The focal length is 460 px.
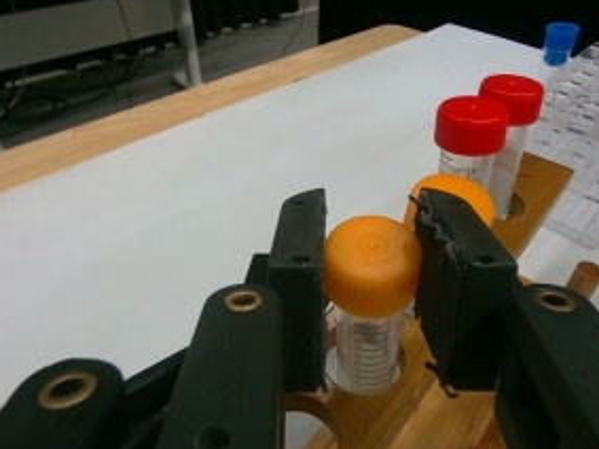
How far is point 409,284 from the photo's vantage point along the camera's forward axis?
0.093 metres

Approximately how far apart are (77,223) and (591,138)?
0.316 meters

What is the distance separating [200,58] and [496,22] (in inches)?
58.14

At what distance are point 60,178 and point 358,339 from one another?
1.016ft

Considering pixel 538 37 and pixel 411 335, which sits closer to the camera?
pixel 411 335

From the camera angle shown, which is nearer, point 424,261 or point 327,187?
point 424,261

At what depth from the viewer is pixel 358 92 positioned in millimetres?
451

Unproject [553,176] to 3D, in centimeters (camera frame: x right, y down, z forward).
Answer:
(10.8, -2.0, 18.8)

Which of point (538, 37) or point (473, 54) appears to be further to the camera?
point (538, 37)

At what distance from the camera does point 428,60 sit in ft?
1.674

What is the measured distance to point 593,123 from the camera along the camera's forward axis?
25.4 centimetres

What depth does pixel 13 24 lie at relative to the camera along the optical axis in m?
1.426

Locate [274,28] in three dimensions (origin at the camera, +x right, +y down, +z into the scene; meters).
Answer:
(-0.134, -1.065, 2.483)

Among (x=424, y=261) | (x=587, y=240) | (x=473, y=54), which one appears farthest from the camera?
(x=473, y=54)

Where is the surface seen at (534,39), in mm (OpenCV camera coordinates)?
(533, -421, 997)

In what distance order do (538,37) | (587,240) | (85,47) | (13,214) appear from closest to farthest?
1. (587,240)
2. (13,214)
3. (538,37)
4. (85,47)

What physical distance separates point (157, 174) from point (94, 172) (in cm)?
4.8

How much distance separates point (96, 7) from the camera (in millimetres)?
1534

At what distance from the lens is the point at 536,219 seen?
168 millimetres

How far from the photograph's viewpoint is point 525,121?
0.146 meters

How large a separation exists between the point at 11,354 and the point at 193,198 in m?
0.139

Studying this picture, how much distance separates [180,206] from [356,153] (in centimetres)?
14.1

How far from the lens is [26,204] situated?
0.318 meters
